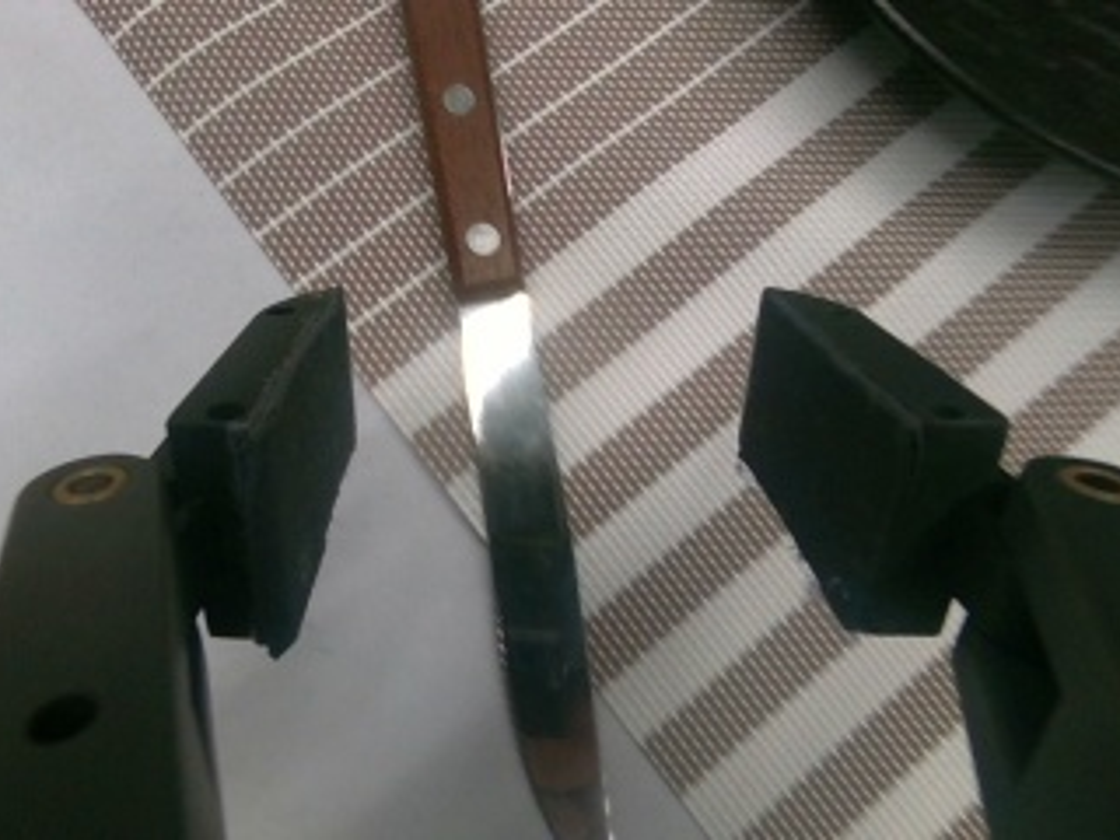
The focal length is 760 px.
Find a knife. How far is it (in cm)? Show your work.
Position in the image: (533, 568)
Opposite edges: (473, 424), (546, 413)
Span in the image = sqrt((546 - 473)^2 + (424 - 413)^2) = 74 px
True span ≈ 1.3 cm
Depth = focal length * true span / span in the image = 760 * 1.3 / 74 = 13.4 cm
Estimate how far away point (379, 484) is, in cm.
13.8
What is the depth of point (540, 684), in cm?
13.2
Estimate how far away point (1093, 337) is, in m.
0.147
